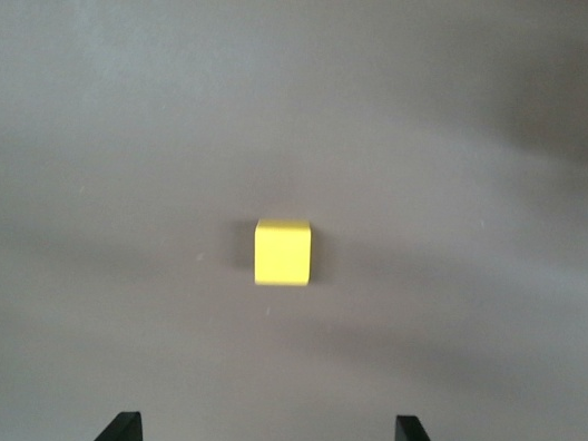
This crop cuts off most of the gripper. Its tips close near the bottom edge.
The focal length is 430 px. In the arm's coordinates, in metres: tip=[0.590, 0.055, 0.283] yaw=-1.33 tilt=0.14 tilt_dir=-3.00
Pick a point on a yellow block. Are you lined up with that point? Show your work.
Yellow block: pixel (282, 242)
Going straight down, the gripper lands at: (290, 270)
Offset right in the picture ≈ -0.007 m
Offset up in the picture ≈ 0.025 m
Picture right, in the arm's axes = (cos(yaw), sin(yaw)) = (cos(-1.33), sin(-1.33)) = (0.238, -0.971)
Picture up, in the arm's axes = (-sin(yaw), cos(yaw)) = (0.971, 0.238)
Move = offset right · picture right + offset up · picture up = -0.007 · (0.238, -0.971) + 0.025 · (0.971, 0.238) = (0.023, 0.013) m
Target = tip + move = (0.590, 0.055) + (0.023, 0.013) = (0.613, 0.068) m
Length of the move = √(0.023² + 0.013²) = 0.026 m
Lined up (within 0.02 m)? 0.026 ≥ 0.02, so no
